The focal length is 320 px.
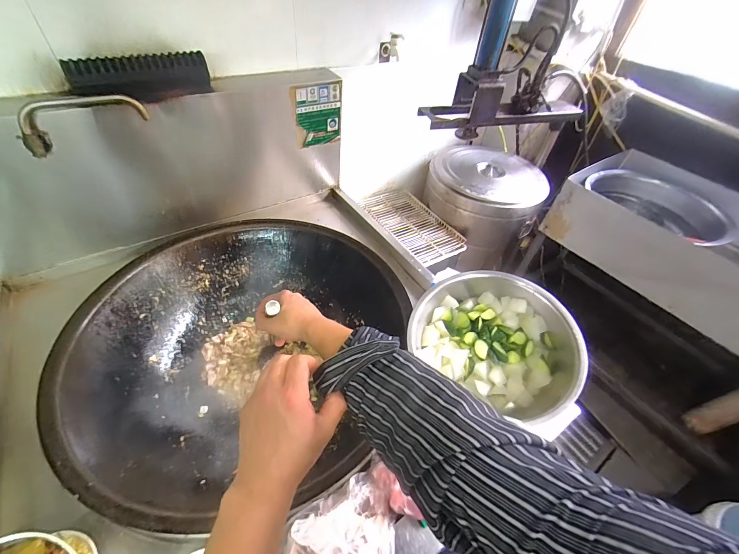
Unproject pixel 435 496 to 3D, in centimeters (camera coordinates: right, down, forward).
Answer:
(5.3, 17.7, 25.9)

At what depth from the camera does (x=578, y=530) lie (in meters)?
0.196

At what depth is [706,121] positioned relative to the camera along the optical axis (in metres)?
1.340

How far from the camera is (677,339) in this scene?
1.753m

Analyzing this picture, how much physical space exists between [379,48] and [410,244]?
0.740 meters

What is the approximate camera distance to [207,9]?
0.842 meters

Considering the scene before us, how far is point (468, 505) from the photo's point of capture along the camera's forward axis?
0.795 ft

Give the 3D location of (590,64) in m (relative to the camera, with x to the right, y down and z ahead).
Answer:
(1.054, -1.014, 1.527)

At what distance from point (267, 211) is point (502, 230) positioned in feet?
3.376

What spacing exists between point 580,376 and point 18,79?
1.389m

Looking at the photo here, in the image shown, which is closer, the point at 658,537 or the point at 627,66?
the point at 658,537

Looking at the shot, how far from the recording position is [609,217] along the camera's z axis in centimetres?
123.7

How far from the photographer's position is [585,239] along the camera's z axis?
137.8 centimetres

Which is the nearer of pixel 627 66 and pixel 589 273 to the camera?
pixel 627 66

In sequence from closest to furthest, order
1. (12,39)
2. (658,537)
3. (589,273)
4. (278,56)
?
(658,537), (12,39), (278,56), (589,273)

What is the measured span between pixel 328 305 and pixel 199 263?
1.423ft

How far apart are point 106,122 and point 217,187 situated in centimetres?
41.8

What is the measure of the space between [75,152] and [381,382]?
136.6 cm

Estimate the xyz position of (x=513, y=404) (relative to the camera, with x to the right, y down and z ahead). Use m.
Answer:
(0.350, 0.310, 0.782)

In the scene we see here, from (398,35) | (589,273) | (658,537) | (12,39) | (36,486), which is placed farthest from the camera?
(589,273)

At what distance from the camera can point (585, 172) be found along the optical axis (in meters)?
1.485

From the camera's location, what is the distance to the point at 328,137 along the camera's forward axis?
1157mm

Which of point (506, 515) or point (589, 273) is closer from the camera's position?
point (506, 515)
